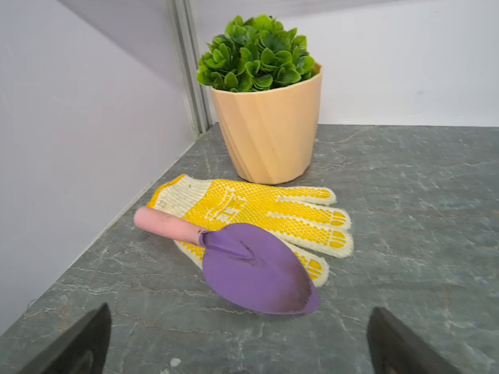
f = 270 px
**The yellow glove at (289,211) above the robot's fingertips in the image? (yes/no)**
Yes

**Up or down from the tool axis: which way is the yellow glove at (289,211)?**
down

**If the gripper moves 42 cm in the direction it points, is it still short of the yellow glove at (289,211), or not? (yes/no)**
No

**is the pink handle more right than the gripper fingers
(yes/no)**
No

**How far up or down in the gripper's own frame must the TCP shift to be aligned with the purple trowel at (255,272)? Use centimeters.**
down by 8

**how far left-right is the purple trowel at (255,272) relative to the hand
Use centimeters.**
right by 2

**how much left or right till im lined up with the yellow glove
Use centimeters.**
right by 7

